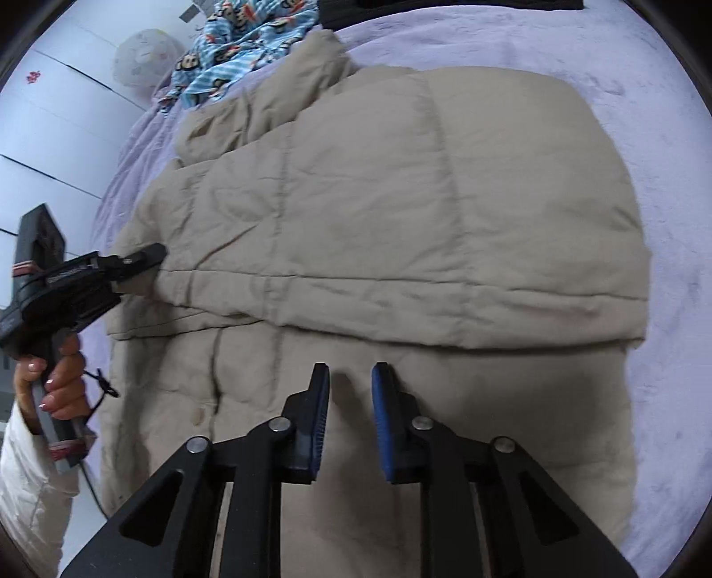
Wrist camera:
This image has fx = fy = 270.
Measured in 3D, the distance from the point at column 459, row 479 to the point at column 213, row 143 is 297 mm.
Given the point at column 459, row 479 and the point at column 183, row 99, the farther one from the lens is the point at column 183, row 99.
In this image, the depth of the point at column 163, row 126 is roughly 457 mm.
